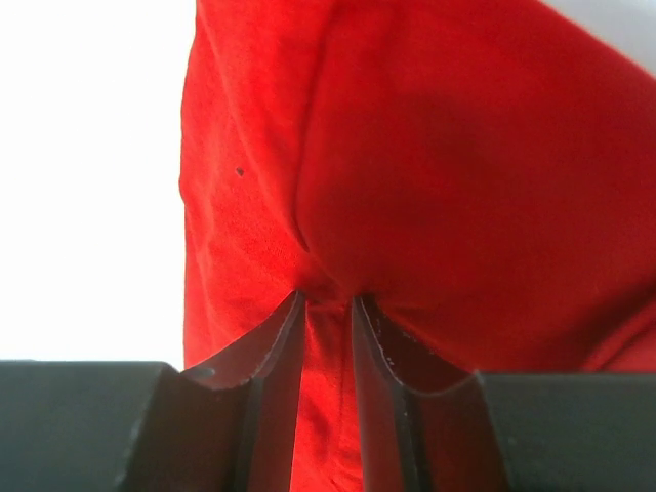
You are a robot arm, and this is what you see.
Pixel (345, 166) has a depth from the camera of 0.132 metres.
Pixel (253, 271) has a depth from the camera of 0.157 metres.
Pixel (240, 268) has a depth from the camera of 0.160 metres.
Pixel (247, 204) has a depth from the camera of 0.152 metres.
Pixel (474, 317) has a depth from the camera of 0.135 metres.
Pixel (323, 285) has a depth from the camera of 0.146 metres.
